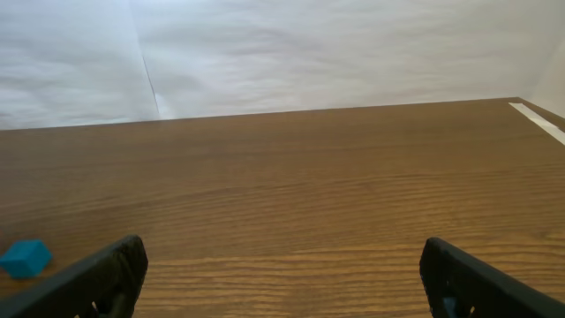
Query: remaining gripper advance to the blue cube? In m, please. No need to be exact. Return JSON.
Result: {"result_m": 0.13}
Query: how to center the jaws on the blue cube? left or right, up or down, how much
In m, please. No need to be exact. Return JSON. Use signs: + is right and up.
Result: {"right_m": -0.26, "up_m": -0.15}
